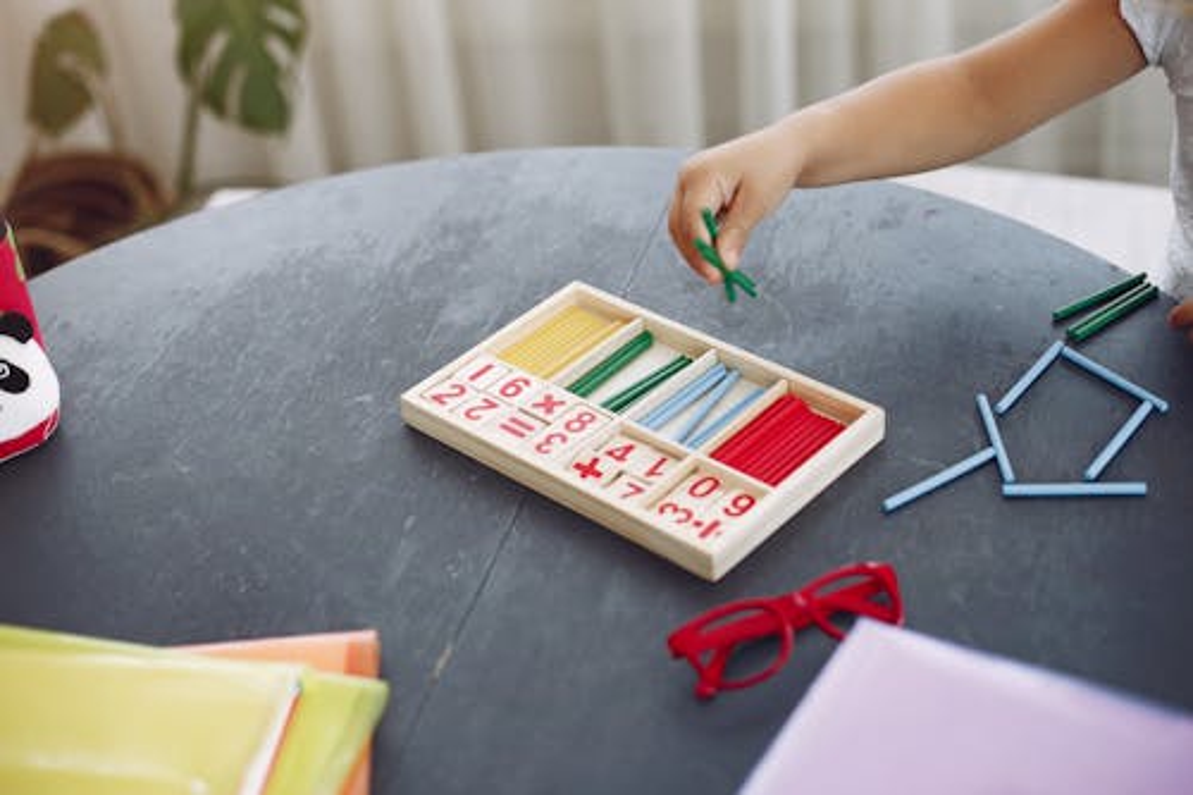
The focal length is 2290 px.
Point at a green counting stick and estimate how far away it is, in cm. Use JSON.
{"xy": [645, 385], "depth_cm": 127.3}
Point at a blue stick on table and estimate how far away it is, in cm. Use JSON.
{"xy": [1074, 488], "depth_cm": 118.0}
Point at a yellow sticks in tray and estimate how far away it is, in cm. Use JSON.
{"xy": [559, 342], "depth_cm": 132.5}
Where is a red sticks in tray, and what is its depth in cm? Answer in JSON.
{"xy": [779, 440], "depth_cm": 123.0}
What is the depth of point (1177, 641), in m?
1.099
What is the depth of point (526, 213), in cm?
148.2
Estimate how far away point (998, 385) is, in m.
1.263
